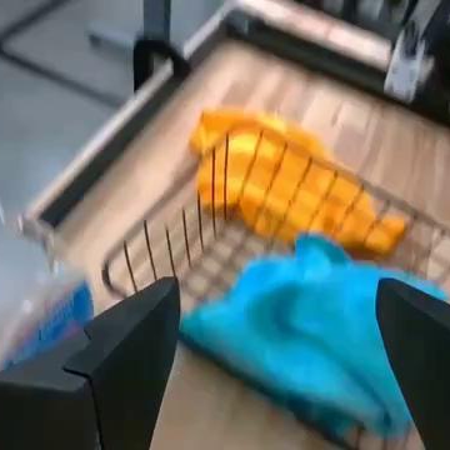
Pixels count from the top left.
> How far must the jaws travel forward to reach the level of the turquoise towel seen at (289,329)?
The turquoise towel seen at (289,329): 163 mm.
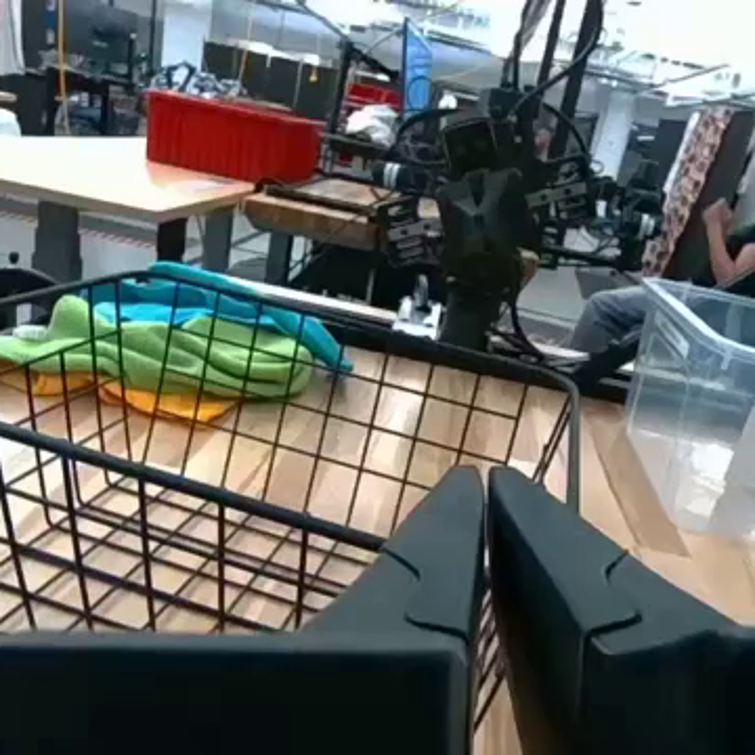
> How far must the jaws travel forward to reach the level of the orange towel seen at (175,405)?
The orange towel seen at (175,405): 362 mm.
